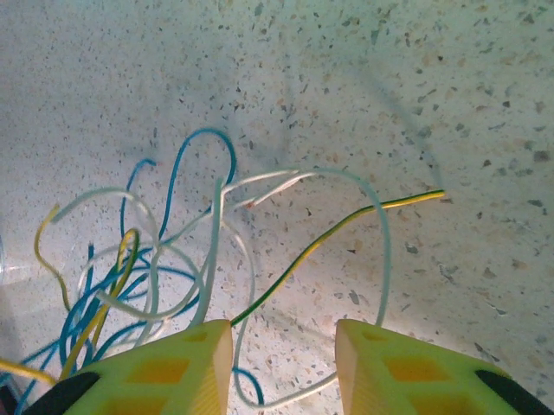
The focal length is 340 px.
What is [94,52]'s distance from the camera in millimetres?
222

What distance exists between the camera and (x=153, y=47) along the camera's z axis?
0.596 feet

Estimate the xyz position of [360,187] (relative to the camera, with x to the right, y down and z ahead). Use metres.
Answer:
(0.027, -0.008, 0.113)

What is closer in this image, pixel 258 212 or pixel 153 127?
pixel 258 212

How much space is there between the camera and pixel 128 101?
20.0 cm

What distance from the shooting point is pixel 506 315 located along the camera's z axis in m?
0.09

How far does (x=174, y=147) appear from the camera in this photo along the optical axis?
0.571 feet

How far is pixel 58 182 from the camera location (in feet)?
0.89

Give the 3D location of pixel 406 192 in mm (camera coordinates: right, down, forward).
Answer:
(39, -6, 104)

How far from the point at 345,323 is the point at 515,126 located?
6.7 centimetres

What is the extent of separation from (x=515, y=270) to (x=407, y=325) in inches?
1.37

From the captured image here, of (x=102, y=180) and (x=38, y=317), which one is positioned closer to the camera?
(x=102, y=180)

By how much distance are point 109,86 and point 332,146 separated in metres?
0.17

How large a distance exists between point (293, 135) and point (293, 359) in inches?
3.45

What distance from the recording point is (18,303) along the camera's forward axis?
350 mm

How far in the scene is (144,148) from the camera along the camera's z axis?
7.52 inches

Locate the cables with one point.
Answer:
[214,251]

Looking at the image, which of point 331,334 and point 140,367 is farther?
point 331,334
